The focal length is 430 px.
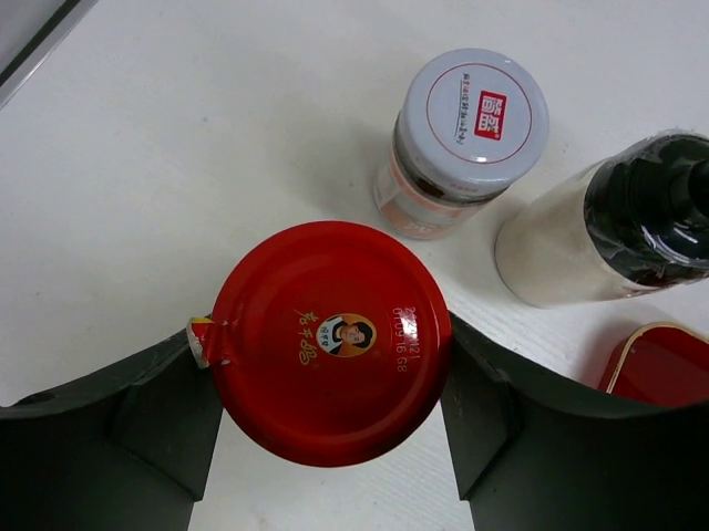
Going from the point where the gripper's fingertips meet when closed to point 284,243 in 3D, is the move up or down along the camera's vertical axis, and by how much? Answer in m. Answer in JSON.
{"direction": "up", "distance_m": 0.024}

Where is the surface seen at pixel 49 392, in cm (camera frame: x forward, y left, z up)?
(7.9, 5.5, -2.2)

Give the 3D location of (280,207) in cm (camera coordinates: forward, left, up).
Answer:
(26.1, 4.0, 3.9)

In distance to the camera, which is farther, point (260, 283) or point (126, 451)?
point (260, 283)

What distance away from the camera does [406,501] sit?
0.239 m

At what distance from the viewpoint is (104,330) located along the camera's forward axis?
241mm

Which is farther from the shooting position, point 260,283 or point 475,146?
point 475,146

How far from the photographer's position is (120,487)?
0.076m

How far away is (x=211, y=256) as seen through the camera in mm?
253

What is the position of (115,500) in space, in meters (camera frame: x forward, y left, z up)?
(0.075, 0.041, -0.041)

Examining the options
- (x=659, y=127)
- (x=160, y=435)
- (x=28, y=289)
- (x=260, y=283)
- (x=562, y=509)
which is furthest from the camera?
(x=659, y=127)

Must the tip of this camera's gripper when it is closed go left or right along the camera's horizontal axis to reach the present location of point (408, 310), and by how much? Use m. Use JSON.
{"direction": "right", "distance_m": 0.022}

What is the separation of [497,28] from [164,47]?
22.2cm

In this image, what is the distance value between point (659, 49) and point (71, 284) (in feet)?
1.365

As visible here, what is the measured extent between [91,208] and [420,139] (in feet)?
0.646

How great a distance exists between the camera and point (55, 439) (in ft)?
0.197

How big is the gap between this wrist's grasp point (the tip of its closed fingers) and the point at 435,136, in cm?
8.5

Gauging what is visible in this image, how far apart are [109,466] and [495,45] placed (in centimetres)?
32.1

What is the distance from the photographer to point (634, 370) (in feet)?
0.842

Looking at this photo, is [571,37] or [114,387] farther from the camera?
[571,37]

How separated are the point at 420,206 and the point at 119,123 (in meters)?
0.192

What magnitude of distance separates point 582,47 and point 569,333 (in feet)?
0.653

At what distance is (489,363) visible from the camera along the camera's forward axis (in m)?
0.093

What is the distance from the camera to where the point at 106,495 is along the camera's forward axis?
73mm

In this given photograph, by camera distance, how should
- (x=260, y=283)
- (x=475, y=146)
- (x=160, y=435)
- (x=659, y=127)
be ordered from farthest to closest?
(x=659, y=127)
(x=475, y=146)
(x=260, y=283)
(x=160, y=435)

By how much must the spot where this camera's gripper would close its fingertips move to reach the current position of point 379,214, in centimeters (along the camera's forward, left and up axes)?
(11.5, -2.5, 5.2)

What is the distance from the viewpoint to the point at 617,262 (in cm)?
17.4
